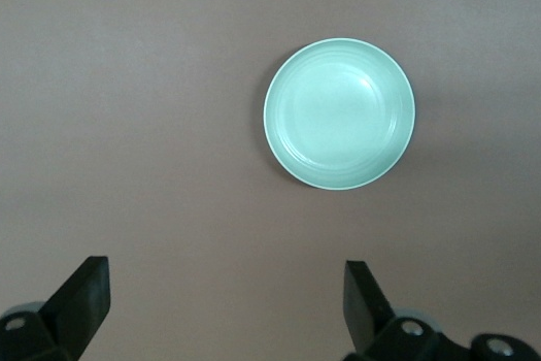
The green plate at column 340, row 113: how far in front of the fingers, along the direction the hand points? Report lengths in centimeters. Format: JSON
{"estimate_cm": 38.9}
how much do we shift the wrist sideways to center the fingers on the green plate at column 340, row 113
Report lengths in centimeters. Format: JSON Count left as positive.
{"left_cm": -13.0}
